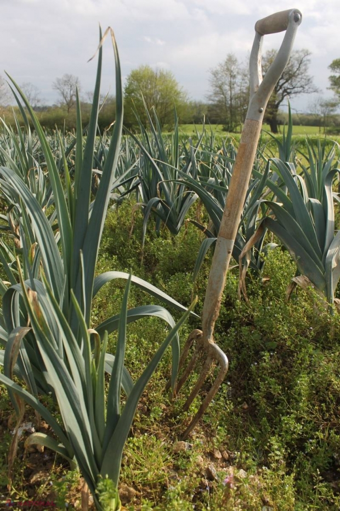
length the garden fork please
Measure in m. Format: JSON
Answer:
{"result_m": 0.931}
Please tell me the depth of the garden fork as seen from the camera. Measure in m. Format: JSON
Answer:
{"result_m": 1.032}
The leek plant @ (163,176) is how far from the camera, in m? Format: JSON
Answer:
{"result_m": 2.095}
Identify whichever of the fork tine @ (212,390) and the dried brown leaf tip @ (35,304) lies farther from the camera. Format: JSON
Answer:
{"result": "fork tine"}
